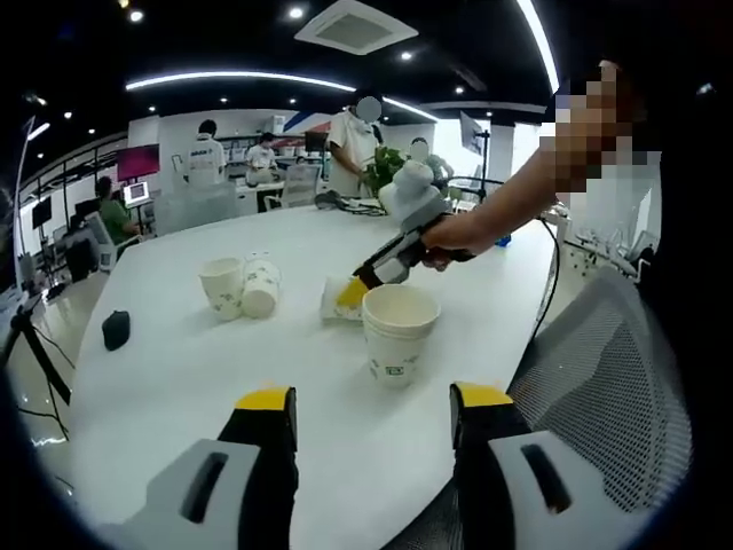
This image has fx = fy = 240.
The straight-line distance between the point at (191, 207) and the green plant seen at (384, 172) is 0.871 m.
Going straight from the point at (389, 118) to the cup seen at (396, 340) covers 7.131 m.
The green plant seen at (384, 172) sits 0.826 m from the camera.
